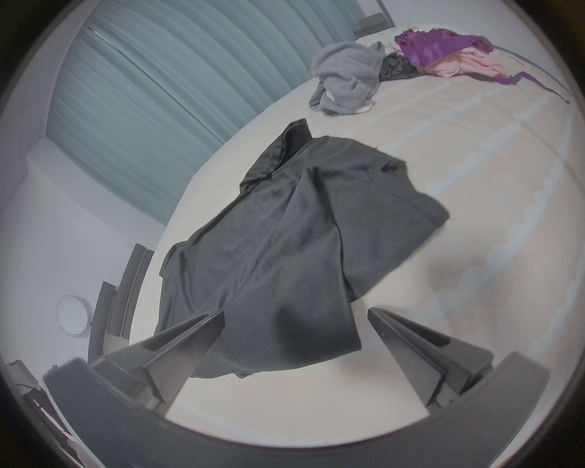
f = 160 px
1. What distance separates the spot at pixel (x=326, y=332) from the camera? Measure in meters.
Estimated at 0.100 m.
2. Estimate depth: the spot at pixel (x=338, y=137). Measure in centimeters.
That's 20.3 cm.
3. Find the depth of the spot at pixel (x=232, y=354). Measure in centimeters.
Close to 12.8 cm.
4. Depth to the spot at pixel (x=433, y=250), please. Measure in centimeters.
Looks like 8.7 cm.
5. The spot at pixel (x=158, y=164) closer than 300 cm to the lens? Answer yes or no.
Yes.
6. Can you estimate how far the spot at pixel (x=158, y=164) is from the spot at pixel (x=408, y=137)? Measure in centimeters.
Close to 207.6 cm.
